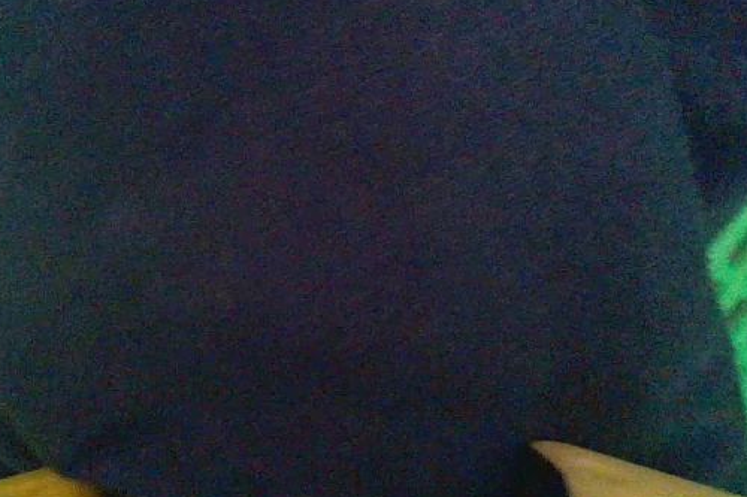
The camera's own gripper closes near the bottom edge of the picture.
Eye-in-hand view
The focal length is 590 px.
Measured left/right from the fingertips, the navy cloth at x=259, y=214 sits 0.8 centimeters left.
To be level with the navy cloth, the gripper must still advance 1.1 centimeters.
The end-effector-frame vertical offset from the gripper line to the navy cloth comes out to 4.0 centimeters up.
